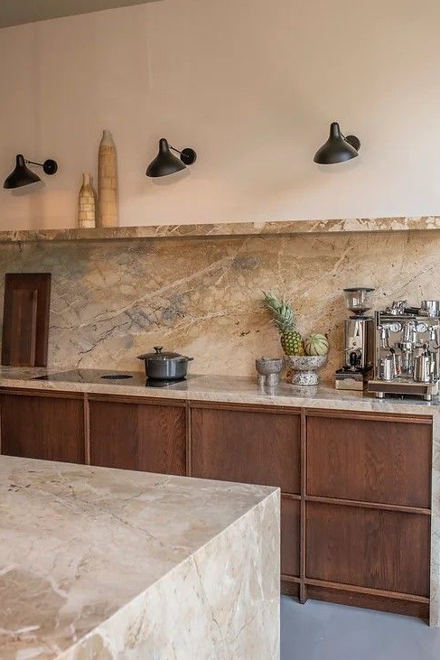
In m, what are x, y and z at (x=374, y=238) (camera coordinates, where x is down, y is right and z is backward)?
(-0.46, 0.78, -3.48)

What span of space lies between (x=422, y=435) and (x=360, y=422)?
26 centimetres

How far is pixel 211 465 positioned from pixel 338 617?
865 millimetres

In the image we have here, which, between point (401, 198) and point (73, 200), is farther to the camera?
point (73, 200)

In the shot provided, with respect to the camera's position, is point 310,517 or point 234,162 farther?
point 234,162

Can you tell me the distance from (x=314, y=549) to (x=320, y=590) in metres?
0.18

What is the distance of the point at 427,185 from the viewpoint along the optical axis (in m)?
3.37

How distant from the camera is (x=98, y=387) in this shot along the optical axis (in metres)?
3.48

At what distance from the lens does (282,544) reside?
3.16 meters

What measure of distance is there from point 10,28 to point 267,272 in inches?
89.6

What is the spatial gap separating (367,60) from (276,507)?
2588 mm

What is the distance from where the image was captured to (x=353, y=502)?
3.00 meters

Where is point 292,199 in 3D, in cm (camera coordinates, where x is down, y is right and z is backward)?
(-69, 38, -364)

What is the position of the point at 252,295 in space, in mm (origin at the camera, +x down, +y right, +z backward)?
(-186, 177, -3751)

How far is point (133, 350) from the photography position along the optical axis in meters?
4.05

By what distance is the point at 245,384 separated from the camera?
351 cm

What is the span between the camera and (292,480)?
10.2 feet

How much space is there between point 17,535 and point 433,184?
2.67 m

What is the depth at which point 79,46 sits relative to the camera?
4.11 metres

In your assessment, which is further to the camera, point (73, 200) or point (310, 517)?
point (73, 200)

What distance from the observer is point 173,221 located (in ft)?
12.9
